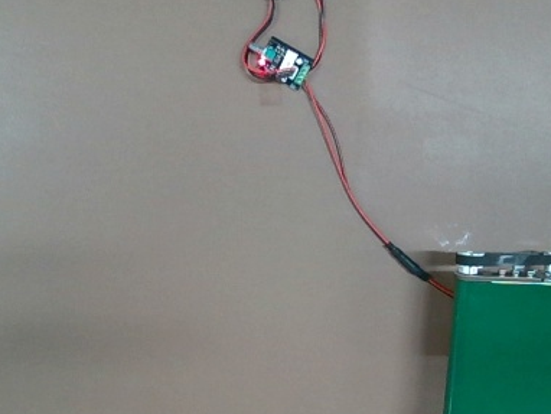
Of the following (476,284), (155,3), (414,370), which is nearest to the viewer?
(476,284)

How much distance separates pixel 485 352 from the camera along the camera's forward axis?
54.5 cm

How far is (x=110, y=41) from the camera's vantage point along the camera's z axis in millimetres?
575

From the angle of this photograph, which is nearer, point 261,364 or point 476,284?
point 476,284

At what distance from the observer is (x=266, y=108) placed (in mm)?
587

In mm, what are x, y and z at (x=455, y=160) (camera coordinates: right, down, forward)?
(190, -48, 599)

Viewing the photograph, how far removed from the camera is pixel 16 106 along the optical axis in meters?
0.575

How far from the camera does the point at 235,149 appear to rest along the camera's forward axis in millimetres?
588

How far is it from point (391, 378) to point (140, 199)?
0.337m

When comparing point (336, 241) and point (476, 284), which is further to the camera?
point (336, 241)

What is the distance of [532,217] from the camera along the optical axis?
607 millimetres

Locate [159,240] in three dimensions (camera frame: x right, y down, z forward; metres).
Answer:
(-0.123, 0.036, 0.591)

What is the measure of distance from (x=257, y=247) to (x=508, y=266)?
25.5 cm

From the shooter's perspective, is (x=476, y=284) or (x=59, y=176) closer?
(x=476, y=284)

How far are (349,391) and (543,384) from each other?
0.198 m

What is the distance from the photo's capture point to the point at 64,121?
578 mm

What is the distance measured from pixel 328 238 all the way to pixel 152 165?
0.200 metres

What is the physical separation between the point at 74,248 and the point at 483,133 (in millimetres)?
450

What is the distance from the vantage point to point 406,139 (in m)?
0.595

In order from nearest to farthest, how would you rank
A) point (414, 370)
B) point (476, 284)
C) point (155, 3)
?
point (476, 284), point (155, 3), point (414, 370)

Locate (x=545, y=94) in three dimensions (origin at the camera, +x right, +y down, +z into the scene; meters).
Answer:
(0.284, -0.117, 0.598)

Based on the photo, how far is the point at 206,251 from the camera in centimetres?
59.4

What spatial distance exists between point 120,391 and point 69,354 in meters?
0.068
